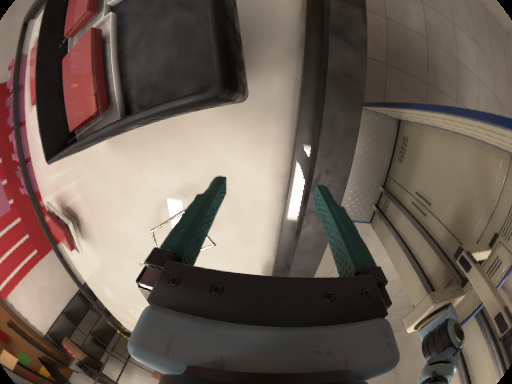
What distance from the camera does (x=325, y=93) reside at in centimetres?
22.0

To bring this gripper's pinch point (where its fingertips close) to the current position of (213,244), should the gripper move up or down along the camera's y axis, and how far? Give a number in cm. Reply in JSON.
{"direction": "down", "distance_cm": 11.9}

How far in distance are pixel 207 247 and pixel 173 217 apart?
0.102 metres

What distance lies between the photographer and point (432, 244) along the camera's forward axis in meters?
0.492

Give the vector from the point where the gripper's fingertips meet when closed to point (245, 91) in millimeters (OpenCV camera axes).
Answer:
(-28, -137, 66)

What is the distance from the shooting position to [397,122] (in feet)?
2.781

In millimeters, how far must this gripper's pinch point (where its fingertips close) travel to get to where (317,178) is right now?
135

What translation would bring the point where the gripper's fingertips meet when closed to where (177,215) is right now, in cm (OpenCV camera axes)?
(-18.2, 5.3, 20.4)

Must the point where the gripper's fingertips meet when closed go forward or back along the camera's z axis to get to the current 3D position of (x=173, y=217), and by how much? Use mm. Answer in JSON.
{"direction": "forward", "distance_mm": 209}

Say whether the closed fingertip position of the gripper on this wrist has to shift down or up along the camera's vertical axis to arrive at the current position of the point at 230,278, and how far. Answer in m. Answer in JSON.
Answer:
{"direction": "down", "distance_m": 0.032}

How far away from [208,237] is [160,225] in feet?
0.407

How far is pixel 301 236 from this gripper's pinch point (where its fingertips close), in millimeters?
190

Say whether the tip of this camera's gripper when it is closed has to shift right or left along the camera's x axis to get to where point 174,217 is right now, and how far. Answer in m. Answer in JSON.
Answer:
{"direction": "left", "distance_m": 0.191}

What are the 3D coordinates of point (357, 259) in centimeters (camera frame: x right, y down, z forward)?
(5.1, 3.4, 8.0)

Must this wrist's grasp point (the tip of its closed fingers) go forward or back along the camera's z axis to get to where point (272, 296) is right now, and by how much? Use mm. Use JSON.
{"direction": "back", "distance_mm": 115}

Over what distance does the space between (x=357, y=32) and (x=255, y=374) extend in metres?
0.335

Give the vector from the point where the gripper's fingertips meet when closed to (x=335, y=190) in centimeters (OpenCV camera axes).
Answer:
(11.3, 0.1, 11.0)

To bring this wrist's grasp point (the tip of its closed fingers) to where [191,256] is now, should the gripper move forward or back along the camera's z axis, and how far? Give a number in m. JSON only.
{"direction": "back", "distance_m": 0.079}

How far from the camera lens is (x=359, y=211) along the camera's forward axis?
1.134 metres

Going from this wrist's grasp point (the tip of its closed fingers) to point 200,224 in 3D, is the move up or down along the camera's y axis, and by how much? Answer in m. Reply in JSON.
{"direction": "down", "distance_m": 0.022}
